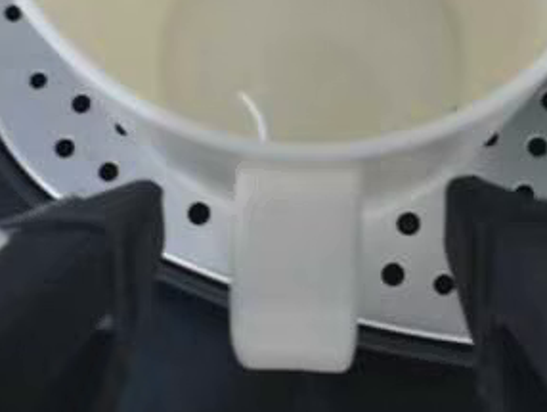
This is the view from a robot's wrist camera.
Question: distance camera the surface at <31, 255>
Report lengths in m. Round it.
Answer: 0.10 m or so.

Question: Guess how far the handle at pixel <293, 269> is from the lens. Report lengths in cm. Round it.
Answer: It's about 14 cm away.

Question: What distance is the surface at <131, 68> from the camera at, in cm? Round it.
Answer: 20 cm or so.

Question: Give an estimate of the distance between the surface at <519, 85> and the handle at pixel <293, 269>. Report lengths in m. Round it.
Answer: About 0.03 m apart.

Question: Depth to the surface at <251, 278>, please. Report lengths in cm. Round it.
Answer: It's 14 cm away.

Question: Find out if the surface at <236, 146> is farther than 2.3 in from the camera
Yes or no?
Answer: yes

